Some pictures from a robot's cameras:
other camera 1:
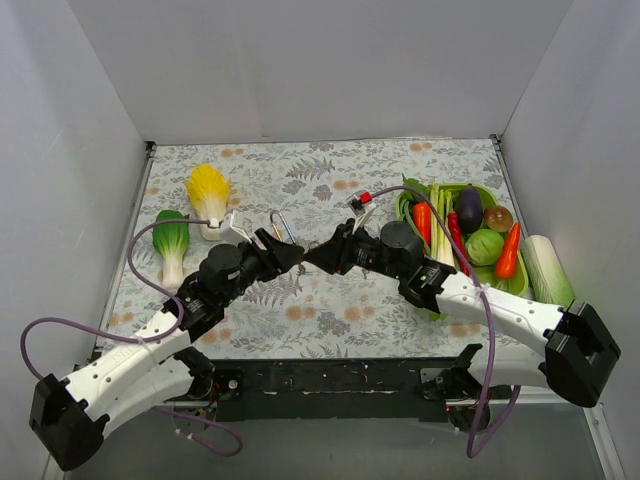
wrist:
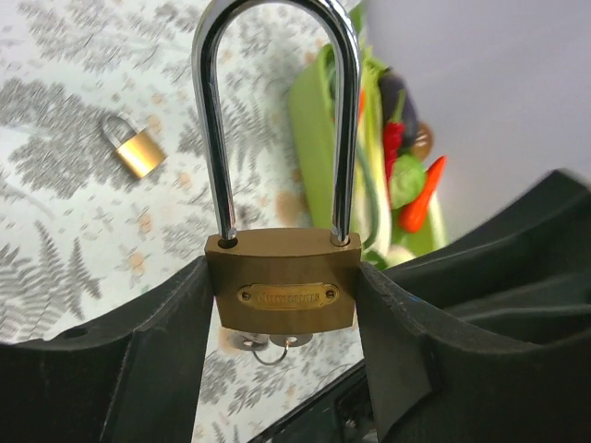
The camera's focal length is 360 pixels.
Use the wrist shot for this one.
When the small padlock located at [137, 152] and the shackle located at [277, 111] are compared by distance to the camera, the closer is the small padlock.
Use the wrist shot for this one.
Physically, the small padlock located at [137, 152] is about 0.060 metres in length.
